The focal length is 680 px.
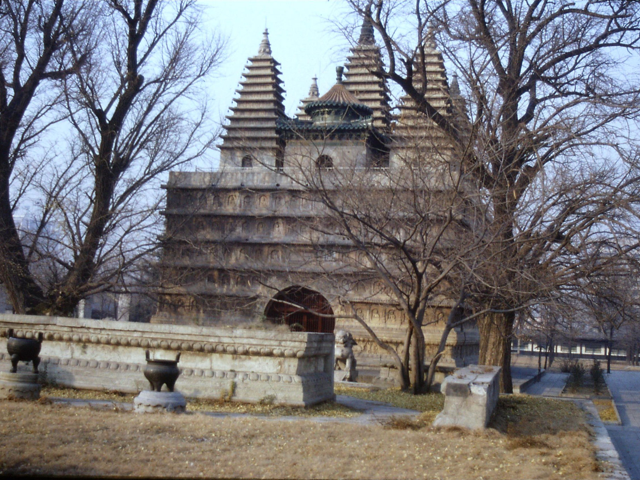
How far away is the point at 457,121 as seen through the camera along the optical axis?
1493cm

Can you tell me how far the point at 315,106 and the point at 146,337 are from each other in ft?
92.3

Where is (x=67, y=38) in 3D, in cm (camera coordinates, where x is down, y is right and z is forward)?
(-577, -723, 1928)

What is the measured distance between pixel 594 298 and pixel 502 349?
2531 mm

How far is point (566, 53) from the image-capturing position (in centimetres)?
1530

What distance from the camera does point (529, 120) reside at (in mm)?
16106

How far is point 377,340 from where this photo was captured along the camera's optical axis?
1507 centimetres

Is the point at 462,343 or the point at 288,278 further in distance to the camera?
the point at 462,343

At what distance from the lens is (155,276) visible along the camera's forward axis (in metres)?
26.2

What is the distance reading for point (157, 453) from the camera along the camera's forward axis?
20.9 feet

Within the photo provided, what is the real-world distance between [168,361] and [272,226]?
2268 centimetres

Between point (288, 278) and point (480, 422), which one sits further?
point (288, 278)

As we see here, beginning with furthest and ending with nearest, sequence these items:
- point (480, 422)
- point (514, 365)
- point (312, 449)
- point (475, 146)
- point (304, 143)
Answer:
point (514, 365), point (304, 143), point (475, 146), point (480, 422), point (312, 449)

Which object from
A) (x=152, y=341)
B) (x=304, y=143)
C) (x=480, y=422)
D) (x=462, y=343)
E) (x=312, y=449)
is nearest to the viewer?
(x=312, y=449)

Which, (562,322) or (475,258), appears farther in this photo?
(562,322)

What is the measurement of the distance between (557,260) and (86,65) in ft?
47.5

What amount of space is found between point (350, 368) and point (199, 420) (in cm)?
1182

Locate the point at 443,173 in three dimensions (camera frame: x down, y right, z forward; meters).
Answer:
(-1.36, 2.54, 13.99)

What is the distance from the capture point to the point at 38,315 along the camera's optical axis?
1230 cm

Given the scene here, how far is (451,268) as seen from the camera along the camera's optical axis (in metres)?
13.2

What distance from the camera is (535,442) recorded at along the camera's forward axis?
314 inches

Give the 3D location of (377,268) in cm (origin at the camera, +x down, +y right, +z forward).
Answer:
(58, 115, 1362)

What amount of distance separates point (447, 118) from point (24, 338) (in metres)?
10.0
